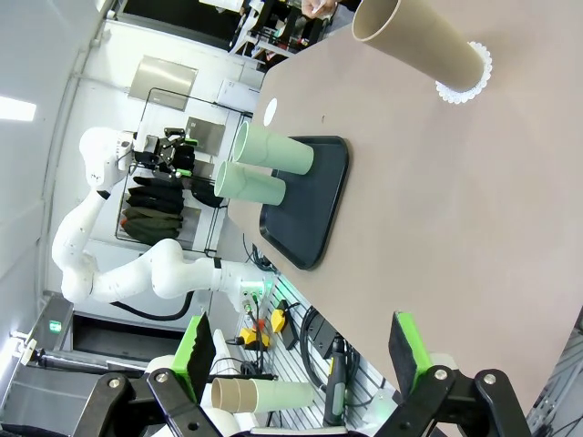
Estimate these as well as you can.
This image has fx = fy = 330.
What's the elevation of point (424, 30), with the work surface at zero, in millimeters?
about 118 mm
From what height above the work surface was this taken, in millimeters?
about 323 mm
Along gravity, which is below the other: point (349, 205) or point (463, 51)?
point (349, 205)
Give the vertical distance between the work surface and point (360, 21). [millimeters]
about 153 mm
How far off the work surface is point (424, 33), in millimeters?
about 117 mm
